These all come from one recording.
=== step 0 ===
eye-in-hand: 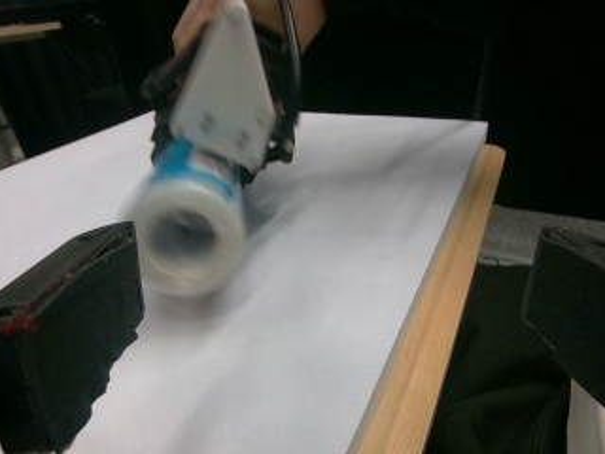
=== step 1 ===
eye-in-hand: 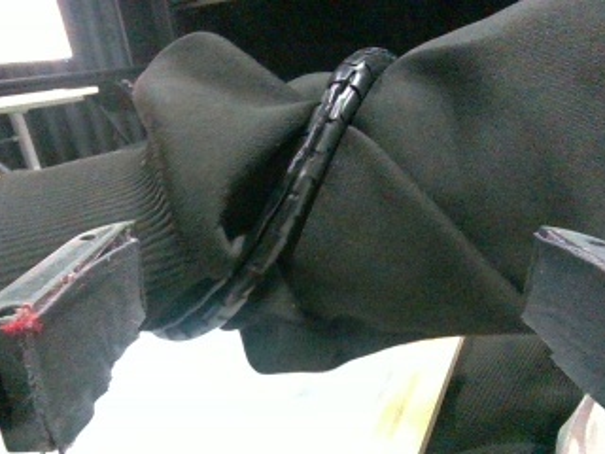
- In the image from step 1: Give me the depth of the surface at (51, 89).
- about 51.2 inches
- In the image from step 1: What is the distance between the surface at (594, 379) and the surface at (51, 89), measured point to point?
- about 61.8 inches
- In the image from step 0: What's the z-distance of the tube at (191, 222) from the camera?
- about 8.0 inches
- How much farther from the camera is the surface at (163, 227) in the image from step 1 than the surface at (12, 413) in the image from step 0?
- 2.4 inches
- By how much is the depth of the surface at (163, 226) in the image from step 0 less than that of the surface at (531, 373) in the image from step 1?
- 2.3 inches
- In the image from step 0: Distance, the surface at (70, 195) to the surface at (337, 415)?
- about 14.1 inches
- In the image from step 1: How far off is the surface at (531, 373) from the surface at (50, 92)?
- about 59.4 inches
